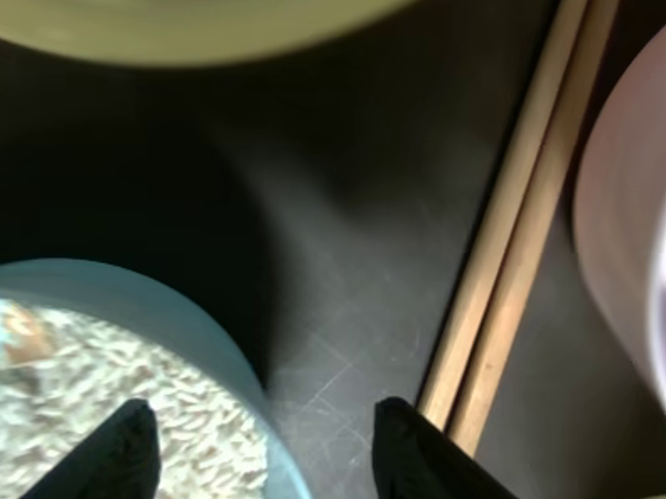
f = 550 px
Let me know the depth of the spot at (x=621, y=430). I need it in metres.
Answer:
Along the camera's viewing axis, the spot at (x=621, y=430) is 0.166 metres out.
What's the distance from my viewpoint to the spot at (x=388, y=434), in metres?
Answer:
The camera is separated from the spot at (x=388, y=434) by 0.087 metres.
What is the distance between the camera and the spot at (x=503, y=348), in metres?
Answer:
The estimated depth of the spot at (x=503, y=348) from the camera is 0.151 metres.
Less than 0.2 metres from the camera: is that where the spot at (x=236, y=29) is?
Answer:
Yes.
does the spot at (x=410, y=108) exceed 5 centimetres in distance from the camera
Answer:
Yes.
